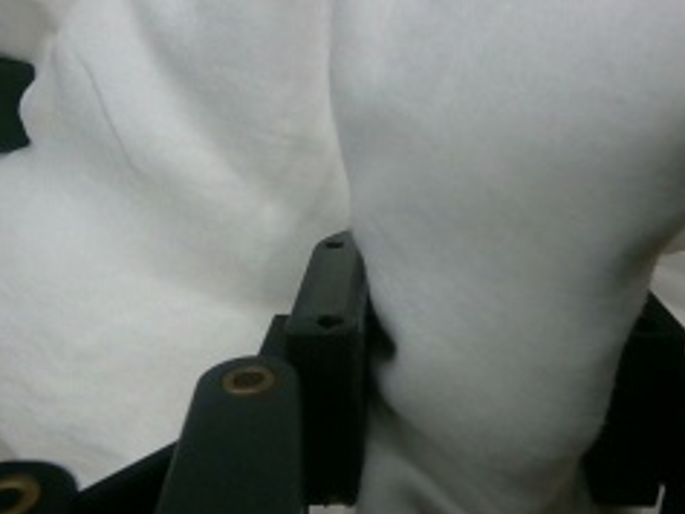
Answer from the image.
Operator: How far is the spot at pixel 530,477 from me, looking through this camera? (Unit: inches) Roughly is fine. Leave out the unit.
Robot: 3
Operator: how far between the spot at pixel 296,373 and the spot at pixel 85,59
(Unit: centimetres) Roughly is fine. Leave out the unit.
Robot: 9
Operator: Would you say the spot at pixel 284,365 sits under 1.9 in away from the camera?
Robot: No
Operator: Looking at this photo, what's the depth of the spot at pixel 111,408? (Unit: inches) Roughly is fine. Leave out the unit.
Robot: 4
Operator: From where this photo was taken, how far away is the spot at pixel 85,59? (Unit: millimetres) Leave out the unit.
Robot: 126
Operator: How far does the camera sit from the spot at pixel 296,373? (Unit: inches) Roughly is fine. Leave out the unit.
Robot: 3
